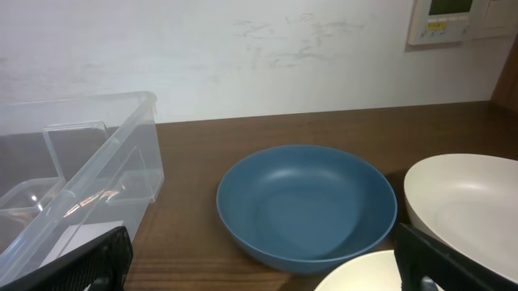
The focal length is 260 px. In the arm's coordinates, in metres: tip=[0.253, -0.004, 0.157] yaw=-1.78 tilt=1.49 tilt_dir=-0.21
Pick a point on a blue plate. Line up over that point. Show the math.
Blue plate: pixel (308, 205)
Where the gripper would land: below the image
Offset right in the image: about 0.056 m
Offset up in the image: about 0.193 m
Image right, in the arm's axes = (cos(yaw), sin(yaw)) = (cos(-1.78), sin(-1.78)) = (-0.208, -0.978)
Image up, in the arm's axes = (-sin(yaw), cos(yaw)) = (0.978, -0.208)
Move = offset right * image right + offset up * image up = 0.056 * (-0.208, -0.978) + 0.193 * (0.978, -0.208) = (0.177, -0.095) m
Target = tip + move = (0.253, -0.004) + (0.177, -0.095) = (0.430, -0.099) m
Distance to move = sqrt(0.177^2 + (-0.095)^2) = 0.201 m
Lined up before moving (within 0.02 m)? 0.201 >= 0.02, so no
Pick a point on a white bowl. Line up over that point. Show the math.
White bowl: pixel (461, 186)
Where the gripper would land: below the image
Offset right in the image: about 0.257 m
Offset up in the image: about 0.205 m
Image right, in the arm's axes = (cos(yaw), sin(yaw)) = (cos(-1.78), sin(-1.78)) = (-0.208, -0.978)
Image up, in the arm's axes = (-sin(yaw), cos(yaw)) = (0.978, -0.208)
Move = offset right * image right + offset up * image up = 0.257 * (-0.208, -0.978) + 0.205 * (0.978, -0.208) = (0.147, -0.294) m
Target = tip + move = (0.253, -0.004) + (0.147, -0.294) = (0.400, -0.298) m
Distance to move = sqrt(0.147^2 + (-0.294)^2) = 0.329 m
Lined up before moving (within 0.02 m)? 0.329 >= 0.02, so no
